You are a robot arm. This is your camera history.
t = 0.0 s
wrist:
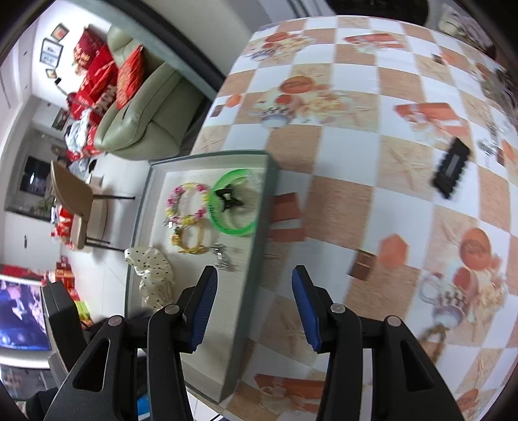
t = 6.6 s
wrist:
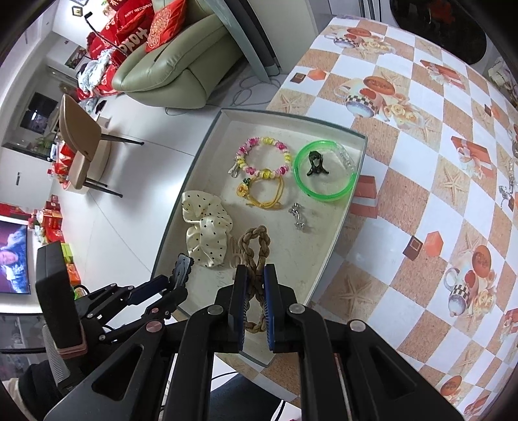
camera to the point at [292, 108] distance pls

approx. 25.8 cm

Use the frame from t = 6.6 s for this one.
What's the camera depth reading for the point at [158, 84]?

approx. 70.7 cm

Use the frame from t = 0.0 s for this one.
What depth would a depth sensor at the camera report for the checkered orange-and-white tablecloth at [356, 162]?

approx. 17.8 cm

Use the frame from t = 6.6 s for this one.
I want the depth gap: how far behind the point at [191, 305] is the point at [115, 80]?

approx. 63.4 cm

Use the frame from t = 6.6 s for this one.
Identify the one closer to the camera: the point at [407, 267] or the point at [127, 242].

the point at [407, 267]

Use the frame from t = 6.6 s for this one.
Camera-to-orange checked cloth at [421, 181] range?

approx. 18.0 cm

